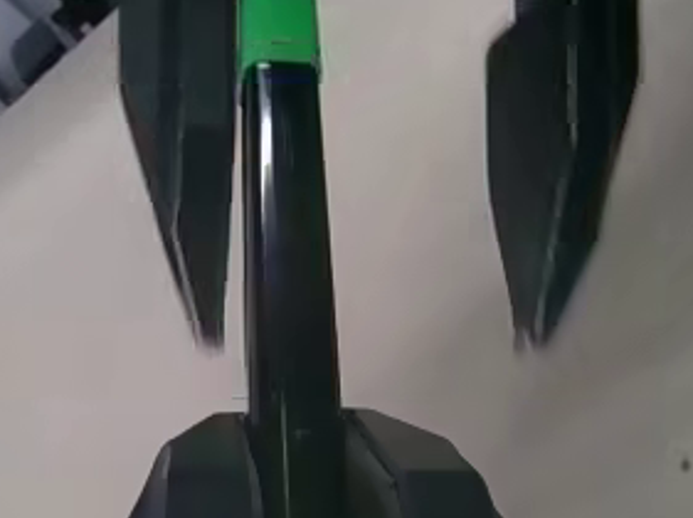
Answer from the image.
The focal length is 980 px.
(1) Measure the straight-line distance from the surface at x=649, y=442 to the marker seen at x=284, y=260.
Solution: 5 inches.
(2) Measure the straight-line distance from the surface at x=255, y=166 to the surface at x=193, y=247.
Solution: 1 inch.
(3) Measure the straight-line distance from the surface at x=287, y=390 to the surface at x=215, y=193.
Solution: 2 inches.
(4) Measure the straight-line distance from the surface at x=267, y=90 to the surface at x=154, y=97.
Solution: 1 inch.
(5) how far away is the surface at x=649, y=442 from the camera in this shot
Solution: 8 inches.
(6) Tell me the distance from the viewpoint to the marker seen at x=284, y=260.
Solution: 4 inches.
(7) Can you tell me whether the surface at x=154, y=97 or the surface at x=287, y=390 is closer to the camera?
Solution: The surface at x=287, y=390.
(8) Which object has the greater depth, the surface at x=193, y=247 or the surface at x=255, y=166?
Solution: The surface at x=193, y=247.
